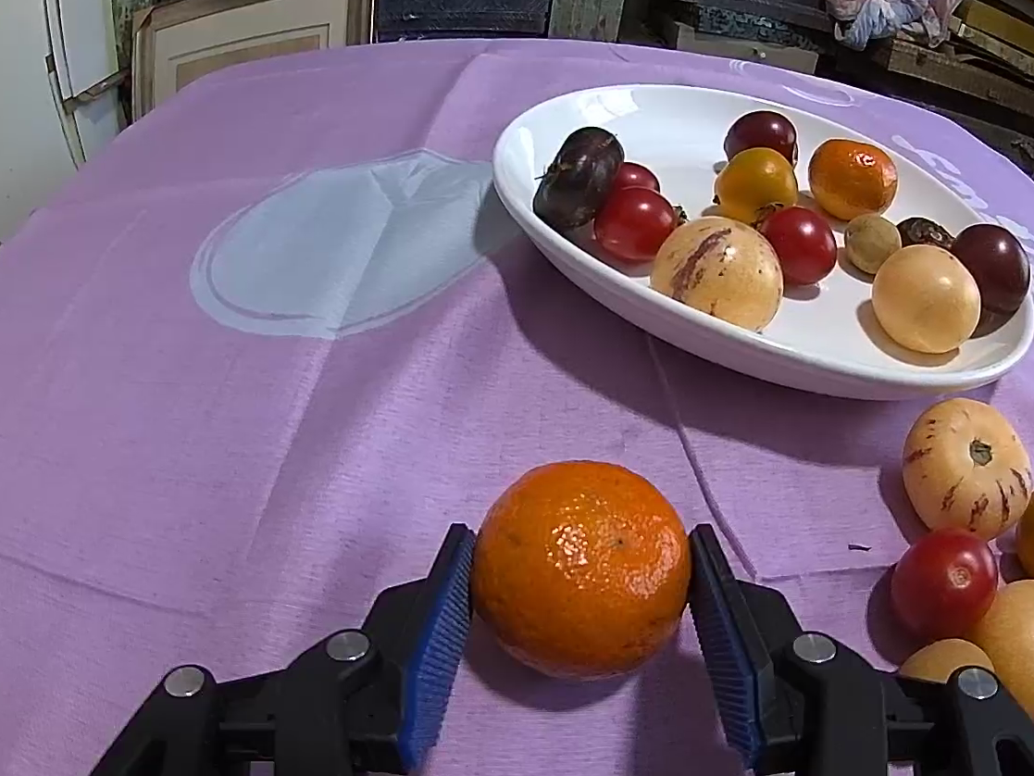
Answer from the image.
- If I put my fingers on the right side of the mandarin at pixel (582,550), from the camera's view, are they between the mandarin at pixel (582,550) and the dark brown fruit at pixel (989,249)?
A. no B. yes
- B
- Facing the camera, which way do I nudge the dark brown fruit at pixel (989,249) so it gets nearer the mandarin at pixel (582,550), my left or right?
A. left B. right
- B
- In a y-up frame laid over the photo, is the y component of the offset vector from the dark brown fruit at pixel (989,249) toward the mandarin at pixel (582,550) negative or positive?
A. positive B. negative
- B
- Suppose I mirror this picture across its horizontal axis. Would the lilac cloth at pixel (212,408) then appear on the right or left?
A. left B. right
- A
